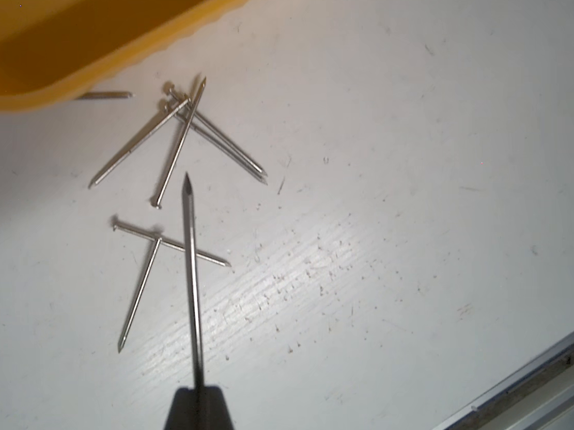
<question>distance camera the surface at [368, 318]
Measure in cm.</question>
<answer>25.7 cm</answer>
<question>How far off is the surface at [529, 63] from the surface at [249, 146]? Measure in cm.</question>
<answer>19.4 cm</answer>
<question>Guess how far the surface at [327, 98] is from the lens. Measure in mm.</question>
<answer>222 mm</answer>
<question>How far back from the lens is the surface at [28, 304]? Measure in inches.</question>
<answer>6.9 in</answer>
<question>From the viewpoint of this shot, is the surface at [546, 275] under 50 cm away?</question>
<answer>Yes</answer>
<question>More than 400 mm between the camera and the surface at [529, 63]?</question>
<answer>No</answer>
